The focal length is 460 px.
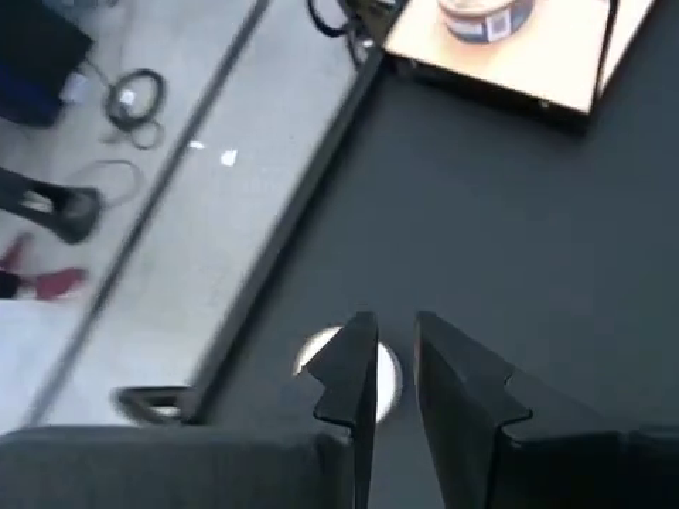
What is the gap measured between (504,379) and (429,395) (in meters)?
0.021

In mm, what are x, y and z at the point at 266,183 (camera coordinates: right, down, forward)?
(-243, -238, 1544)

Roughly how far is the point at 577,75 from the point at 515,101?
54mm

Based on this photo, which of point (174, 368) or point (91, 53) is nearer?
point (174, 368)

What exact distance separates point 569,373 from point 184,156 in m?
1.617

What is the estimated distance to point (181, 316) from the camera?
5.130ft

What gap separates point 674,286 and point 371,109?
12.47 inches

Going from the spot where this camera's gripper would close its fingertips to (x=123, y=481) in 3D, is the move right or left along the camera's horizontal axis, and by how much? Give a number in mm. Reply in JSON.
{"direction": "left", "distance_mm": 29}

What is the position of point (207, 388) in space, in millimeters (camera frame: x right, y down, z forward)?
(-135, 137, 469)

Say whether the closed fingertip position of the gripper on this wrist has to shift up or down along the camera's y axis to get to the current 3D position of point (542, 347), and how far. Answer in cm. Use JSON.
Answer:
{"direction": "down", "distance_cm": 5.6}

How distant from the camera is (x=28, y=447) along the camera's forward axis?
1.36 inches

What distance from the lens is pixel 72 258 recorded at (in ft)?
5.971

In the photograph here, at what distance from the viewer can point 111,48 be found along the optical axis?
6.596 ft

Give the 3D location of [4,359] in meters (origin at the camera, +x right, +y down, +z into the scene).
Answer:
(-1.336, 0.421, 1.837)

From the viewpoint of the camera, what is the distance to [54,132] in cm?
203.3

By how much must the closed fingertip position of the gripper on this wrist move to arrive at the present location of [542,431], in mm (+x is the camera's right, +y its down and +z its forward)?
(13, 2, -53)

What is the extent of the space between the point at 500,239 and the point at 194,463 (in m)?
0.401

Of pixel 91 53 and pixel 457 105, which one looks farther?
pixel 91 53

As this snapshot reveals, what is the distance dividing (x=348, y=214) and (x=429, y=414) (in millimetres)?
382

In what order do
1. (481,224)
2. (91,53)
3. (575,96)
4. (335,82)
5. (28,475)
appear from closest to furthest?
(28,475) → (575,96) → (481,224) → (335,82) → (91,53)

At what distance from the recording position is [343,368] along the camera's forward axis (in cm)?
7.5

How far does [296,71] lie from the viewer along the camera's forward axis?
1.598 m

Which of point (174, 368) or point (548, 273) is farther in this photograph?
point (174, 368)

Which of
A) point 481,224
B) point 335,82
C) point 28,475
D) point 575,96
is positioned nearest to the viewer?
point 28,475

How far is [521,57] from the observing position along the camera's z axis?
38.7cm

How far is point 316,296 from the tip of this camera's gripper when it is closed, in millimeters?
352

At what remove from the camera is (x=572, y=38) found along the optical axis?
1.228 ft
